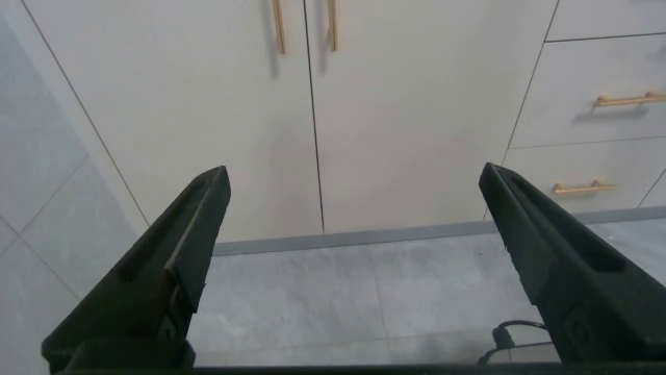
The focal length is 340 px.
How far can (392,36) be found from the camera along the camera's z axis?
1.857ft

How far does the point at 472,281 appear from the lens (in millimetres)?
898

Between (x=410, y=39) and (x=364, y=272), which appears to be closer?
(x=410, y=39)

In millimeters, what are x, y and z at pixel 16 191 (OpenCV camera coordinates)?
(-442, 2, 466)

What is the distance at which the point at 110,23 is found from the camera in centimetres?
50.2

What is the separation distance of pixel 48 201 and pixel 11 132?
0.366 feet

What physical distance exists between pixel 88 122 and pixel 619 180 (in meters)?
1.234

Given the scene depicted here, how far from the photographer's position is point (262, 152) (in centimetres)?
69.5

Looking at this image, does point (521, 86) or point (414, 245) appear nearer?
point (521, 86)

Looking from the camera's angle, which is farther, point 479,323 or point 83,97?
point 479,323

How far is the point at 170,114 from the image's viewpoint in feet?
2.007

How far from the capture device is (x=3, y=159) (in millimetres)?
453

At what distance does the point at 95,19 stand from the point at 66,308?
1.486 feet

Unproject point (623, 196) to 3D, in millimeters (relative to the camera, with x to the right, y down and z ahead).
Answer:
(811, 18, 939)

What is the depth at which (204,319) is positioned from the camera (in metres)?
0.849

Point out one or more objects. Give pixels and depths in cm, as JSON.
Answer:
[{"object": "floor", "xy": [343, 297], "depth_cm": 88.6}, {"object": "cupboard doors", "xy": [311, 104], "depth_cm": 63.4}]

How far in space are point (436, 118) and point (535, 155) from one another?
0.290 m

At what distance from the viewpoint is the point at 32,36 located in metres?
0.499
